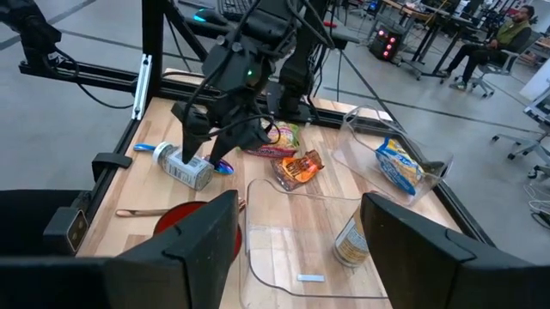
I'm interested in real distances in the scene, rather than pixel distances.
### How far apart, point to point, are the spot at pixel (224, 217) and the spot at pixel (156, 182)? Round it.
18 inches.

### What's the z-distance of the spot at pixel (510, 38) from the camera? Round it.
170 inches.

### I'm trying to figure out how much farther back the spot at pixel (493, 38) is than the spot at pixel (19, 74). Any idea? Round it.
95 inches.

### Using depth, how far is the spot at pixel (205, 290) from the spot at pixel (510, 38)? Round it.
234 inches.

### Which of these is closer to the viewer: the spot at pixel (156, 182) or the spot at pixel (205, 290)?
The spot at pixel (205, 290).

